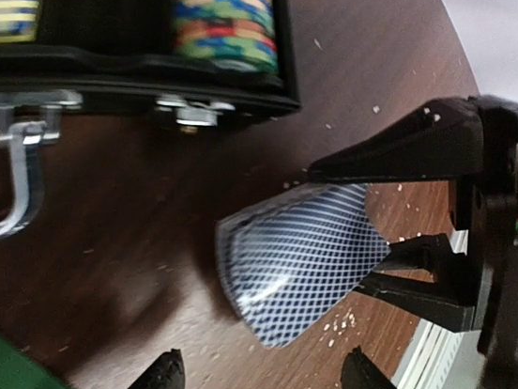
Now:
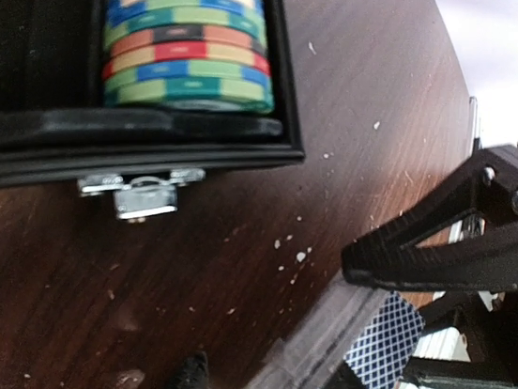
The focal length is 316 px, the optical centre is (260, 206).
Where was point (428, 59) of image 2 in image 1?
[434, 60]
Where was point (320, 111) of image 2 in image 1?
[324, 92]
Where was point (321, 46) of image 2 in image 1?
[326, 43]
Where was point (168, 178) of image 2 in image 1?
[210, 105]
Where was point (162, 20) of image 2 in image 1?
[210, 14]
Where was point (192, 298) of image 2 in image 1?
[219, 210]
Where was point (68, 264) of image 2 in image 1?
[135, 171]
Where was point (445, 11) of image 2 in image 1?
[456, 17]
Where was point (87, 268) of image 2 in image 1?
[148, 176]
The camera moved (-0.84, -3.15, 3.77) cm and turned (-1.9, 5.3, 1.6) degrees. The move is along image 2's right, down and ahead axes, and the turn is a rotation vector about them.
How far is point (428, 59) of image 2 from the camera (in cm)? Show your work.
In image 1: (434, 60)
Lens distortion: too large to triangulate
Estimated depth ≈ 28.0 cm
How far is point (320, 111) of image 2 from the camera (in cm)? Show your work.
In image 1: (324, 92)
Lens distortion: too large to triangulate
Estimated depth ≈ 14.6 cm
